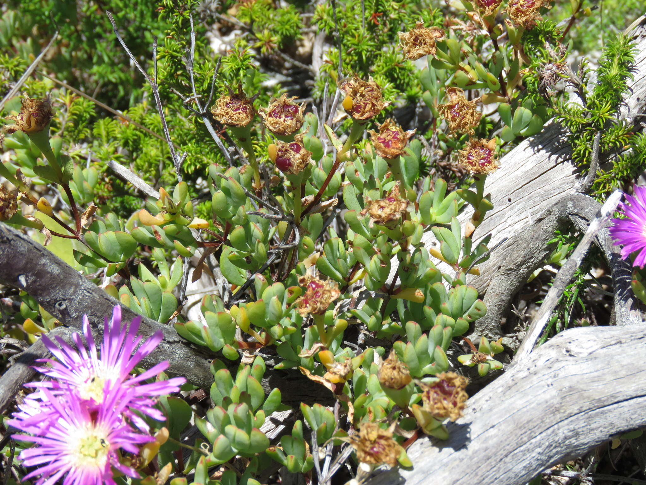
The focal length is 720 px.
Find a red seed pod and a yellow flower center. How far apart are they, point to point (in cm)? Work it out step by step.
Red seed pod: at (420, 41), depth ≈ 29.4 cm
Yellow flower center: at (88, 447), depth ≈ 20.7 cm
Gap in the image plane ≈ 17.7 cm
Depth gap = 29.4 - 20.7 = 8.7 cm
Distance = √(gap in the image plane² + depth gap²) = √(17.7² + 8.7²) = 19.7 cm
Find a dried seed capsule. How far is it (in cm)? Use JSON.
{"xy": [446, 396], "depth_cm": 21.4}
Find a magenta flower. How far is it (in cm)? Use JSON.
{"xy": [107, 369], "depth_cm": 22.3}
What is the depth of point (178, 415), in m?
0.239
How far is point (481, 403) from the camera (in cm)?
23.6
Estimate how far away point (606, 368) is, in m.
0.235
